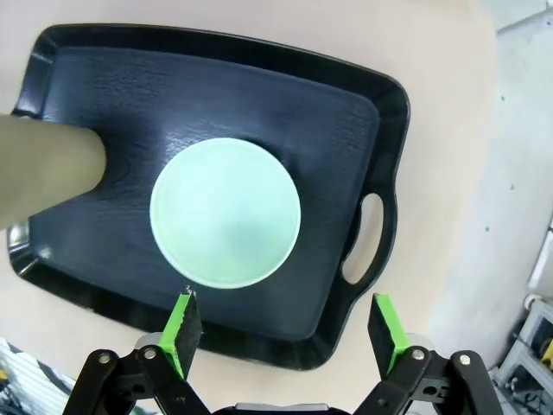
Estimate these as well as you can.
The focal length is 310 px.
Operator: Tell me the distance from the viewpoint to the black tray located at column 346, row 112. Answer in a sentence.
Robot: The black tray located at column 346, row 112 is at a depth of 26.6 cm.
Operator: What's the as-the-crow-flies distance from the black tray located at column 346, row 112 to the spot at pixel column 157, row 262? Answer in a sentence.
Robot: Between the black tray located at column 346, row 112 and the spot at pixel column 157, row 262, the distance is 22.9 cm.
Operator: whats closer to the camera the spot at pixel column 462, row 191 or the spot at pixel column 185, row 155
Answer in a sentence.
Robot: Looking at the spot at pixel column 462, row 191 and the spot at pixel column 185, row 155, what sits nearer the lens is the spot at pixel column 185, row 155.
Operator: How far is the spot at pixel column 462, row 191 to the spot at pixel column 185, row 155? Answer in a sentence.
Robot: The segment joining the spot at pixel column 462, row 191 and the spot at pixel column 185, row 155 has a length of 26.4 cm.
